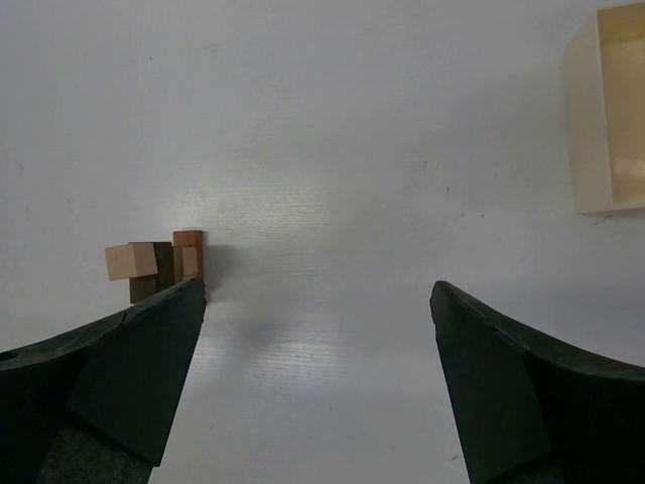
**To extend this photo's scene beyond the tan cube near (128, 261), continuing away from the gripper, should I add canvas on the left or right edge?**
left

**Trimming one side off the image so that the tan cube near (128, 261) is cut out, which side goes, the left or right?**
left

